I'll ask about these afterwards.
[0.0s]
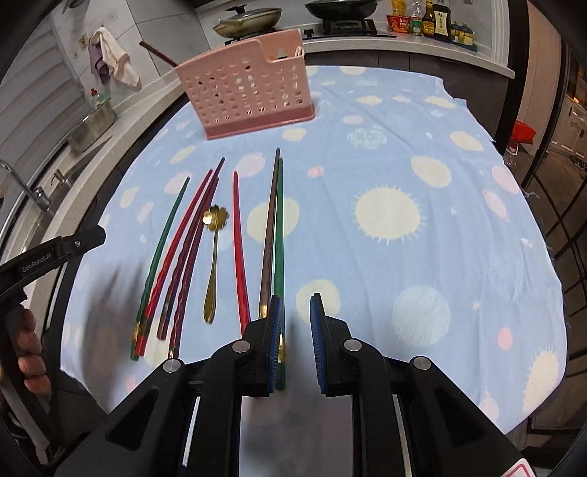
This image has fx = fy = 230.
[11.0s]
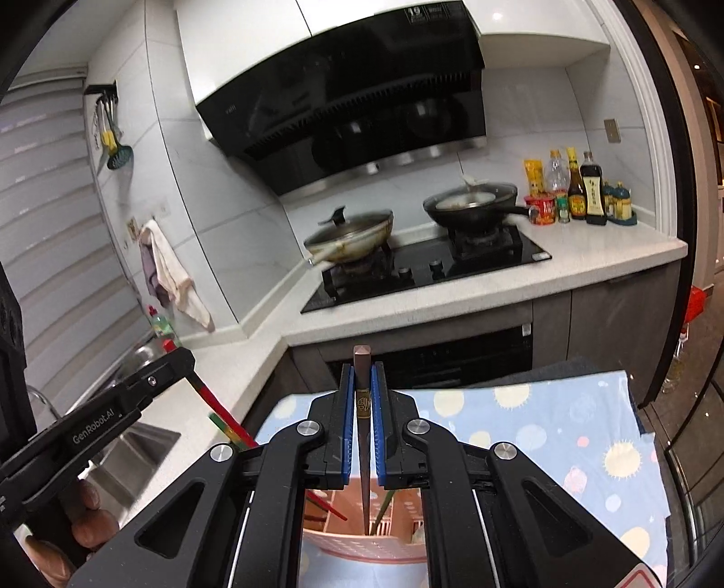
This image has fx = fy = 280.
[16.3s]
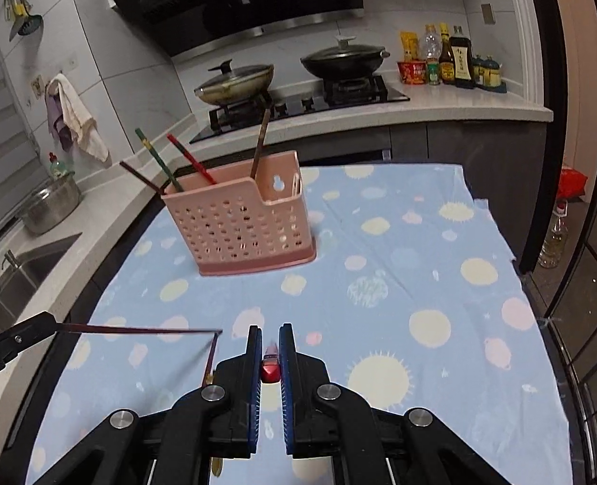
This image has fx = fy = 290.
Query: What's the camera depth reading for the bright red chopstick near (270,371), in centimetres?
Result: Approximately 11.0 cm.
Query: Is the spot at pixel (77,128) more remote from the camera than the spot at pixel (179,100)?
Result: No.
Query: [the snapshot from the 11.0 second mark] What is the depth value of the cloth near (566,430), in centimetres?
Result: Approximately 30.6 cm.
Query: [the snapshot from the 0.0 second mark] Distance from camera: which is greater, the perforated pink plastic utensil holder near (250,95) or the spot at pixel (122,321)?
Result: The perforated pink plastic utensil holder near (250,95).
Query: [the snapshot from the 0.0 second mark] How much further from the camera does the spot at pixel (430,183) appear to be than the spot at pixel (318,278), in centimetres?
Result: Approximately 2.8 cm.
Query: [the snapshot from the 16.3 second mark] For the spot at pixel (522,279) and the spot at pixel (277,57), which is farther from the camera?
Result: The spot at pixel (277,57).
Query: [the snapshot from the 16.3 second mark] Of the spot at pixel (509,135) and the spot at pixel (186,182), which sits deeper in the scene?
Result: The spot at pixel (509,135).
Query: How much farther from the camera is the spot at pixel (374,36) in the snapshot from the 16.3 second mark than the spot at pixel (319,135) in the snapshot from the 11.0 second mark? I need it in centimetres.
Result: 20.5 cm.
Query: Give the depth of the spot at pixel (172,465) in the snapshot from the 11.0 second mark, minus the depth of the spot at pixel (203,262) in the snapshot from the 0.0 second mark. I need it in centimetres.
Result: 19.0 cm.
